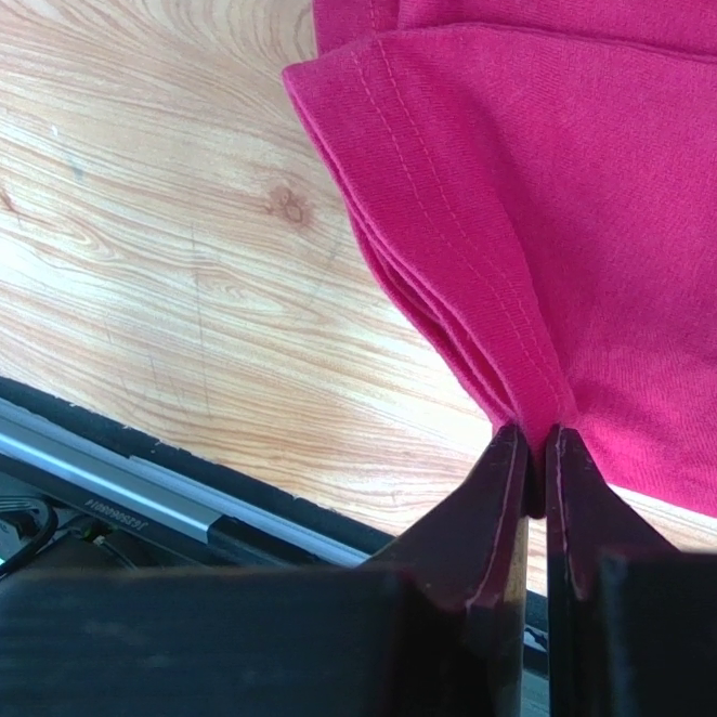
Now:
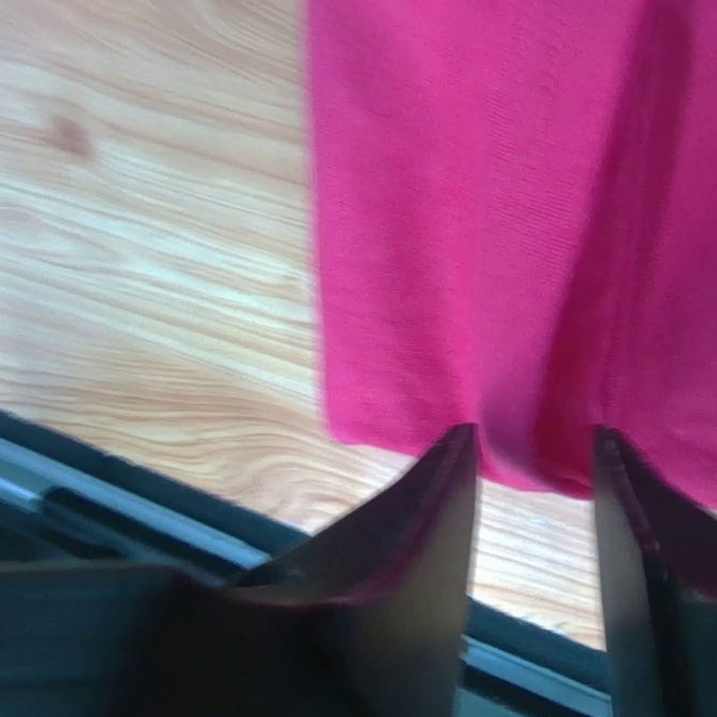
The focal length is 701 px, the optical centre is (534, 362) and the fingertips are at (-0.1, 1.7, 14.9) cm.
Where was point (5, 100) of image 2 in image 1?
[224, 168]
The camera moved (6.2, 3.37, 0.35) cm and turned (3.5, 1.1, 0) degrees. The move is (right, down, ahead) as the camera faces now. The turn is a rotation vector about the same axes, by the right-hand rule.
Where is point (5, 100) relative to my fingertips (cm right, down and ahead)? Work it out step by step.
In image 1: (224, 168)
Lens distortion: small
Without the rotation = (224, 168) rotated by (-3.5, -1.1, 0) degrees = (213, 212)
Parallax in x = 213 − 5 = 208 px
Pixels from centre = 213 − 534 = -321 px
Depth = (focal length × move right − pixels from centre × move ahead) ÷ parallax = (701 × 6.2 − (-321) × 0.35) ÷ 208 = (4346.2 − (-112.35)) ÷ 208 = 4458.55 ÷ 208 = 21.4 cm
Right of the camera ≈ -16.4 cm
Down from the camera ≈ -8.1 cm
Offset = (right, down, depth) − fingertips = (-16.4, -8.1, 21.4) − (-0.1, 1.7, 14.9) = (-16.3, -9.8, 6.5) cm
Between the fingers? no
